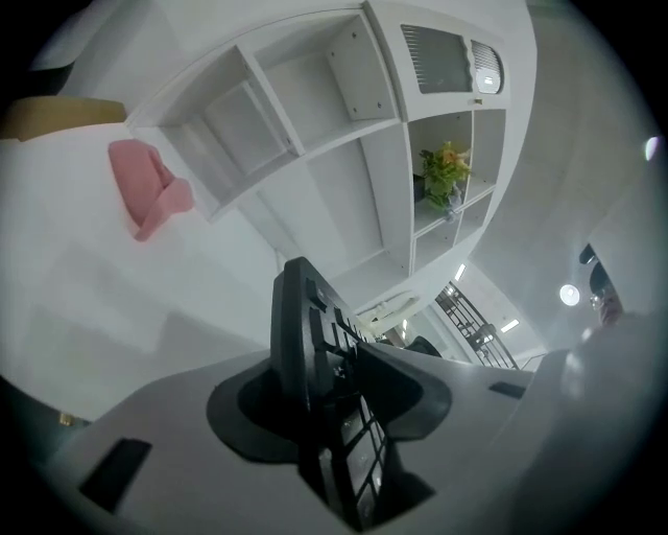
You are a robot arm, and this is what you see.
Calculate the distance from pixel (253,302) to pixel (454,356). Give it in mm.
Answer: Best guess: 4131 mm.
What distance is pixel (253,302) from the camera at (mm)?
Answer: 343 mm.
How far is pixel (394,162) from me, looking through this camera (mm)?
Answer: I'd say 407 mm.
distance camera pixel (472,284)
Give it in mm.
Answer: 3501 mm.
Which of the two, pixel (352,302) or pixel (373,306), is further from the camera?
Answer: My answer is pixel (373,306).
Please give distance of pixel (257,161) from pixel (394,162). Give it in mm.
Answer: Best guess: 436 mm.
